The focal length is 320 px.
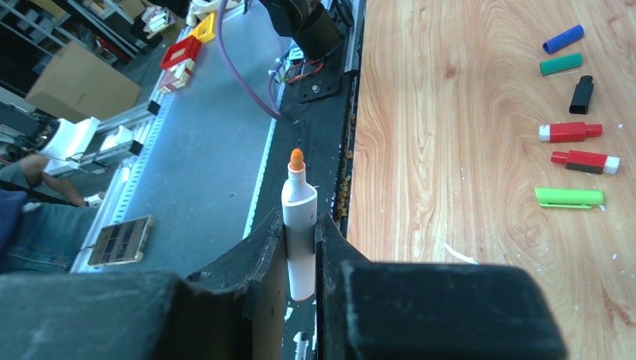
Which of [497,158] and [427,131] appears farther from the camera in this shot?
[427,131]

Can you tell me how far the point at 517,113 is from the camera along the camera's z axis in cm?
30.2

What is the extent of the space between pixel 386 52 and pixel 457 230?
0.874ft

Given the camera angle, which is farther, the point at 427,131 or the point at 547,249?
the point at 427,131

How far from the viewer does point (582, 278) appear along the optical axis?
22.5 centimetres

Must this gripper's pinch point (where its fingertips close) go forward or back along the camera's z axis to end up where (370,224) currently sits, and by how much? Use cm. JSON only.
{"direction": "forward", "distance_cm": 18.2}

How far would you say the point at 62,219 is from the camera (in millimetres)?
897

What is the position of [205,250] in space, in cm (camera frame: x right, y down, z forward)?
(-15.1, 10.1, 44.6)

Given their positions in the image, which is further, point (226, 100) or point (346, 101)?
point (226, 100)

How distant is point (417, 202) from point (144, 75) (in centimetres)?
390.2

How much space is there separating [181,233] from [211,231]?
67 mm

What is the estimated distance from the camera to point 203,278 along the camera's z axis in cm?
6.9

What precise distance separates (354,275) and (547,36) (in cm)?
39.8

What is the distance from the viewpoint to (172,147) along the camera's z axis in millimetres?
635

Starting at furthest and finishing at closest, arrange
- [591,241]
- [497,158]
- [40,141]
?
1. [40,141]
2. [497,158]
3. [591,241]

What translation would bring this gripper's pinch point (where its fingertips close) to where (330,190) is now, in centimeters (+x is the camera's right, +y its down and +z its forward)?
(2.4, -0.4, 23.0)

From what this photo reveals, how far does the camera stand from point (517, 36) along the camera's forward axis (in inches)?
13.34

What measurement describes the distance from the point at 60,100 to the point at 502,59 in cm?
344.5

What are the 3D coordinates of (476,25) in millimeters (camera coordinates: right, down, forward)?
(189, -178, 373)

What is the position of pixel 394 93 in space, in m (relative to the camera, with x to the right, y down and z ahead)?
(0.098, -0.104, 0.394)

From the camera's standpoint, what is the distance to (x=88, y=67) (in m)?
2.987

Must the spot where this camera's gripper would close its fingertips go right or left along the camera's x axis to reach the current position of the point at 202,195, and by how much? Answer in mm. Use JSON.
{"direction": "left", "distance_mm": 171}

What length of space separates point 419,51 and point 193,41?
1.931ft

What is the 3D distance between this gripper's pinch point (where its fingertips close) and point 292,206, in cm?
3.5

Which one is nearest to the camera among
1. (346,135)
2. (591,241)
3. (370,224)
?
(591,241)

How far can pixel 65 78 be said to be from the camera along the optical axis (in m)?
2.819

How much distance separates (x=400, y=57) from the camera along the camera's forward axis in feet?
1.366
